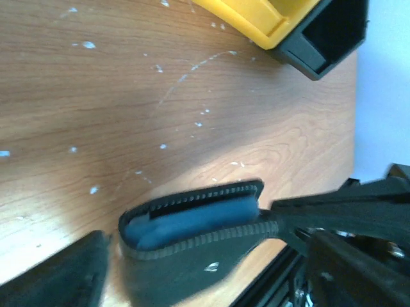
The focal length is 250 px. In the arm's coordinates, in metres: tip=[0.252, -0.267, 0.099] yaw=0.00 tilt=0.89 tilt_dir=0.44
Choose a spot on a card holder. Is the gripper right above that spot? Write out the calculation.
Card holder: pixel (191, 217)
Spot straight below the gripper: (169, 230)
Error right in the picture ≈ 0.011 m
Error up in the picture ≈ 0.004 m
Picture right, in the arm's axes = (cos(yaw), sin(yaw)) = (cos(0.00), sin(0.00)) = (1.000, 0.000)
Picture up, in the arm's axes = (-sin(yaw), cos(yaw)) = (0.000, 1.000)
Move = error right × picture right + error up × picture up = 0.011 × (1.000, 0.000) + 0.004 × (0.000, 1.000) = (0.011, 0.004) m
New position = tip + move = (0.252, -0.267) + (0.011, 0.004) = (0.263, -0.263) m
Distance to move = √(0.011² + 0.004²) = 0.012 m
Lined up (within 0.02 m)? 0.012 < 0.02, so yes
